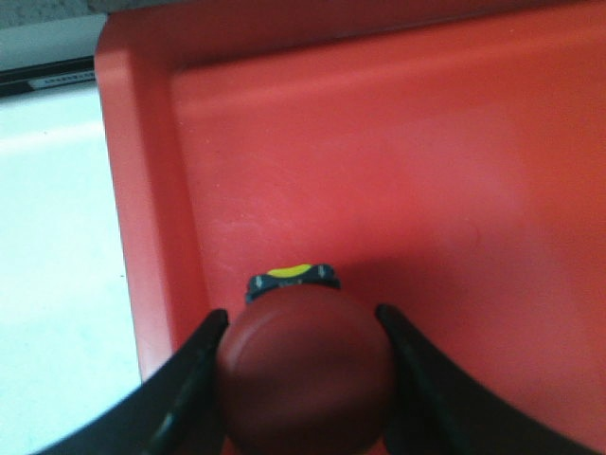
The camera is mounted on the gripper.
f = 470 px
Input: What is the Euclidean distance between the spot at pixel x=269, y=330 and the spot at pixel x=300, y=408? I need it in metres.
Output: 0.015 m
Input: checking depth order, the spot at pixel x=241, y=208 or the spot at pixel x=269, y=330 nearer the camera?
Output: the spot at pixel x=269, y=330
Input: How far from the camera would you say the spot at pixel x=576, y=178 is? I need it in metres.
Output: 0.218 m
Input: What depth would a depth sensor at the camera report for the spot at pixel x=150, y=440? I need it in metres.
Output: 0.064 m
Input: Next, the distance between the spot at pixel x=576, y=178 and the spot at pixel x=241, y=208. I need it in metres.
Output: 0.155 m
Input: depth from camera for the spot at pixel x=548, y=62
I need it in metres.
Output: 0.235 m
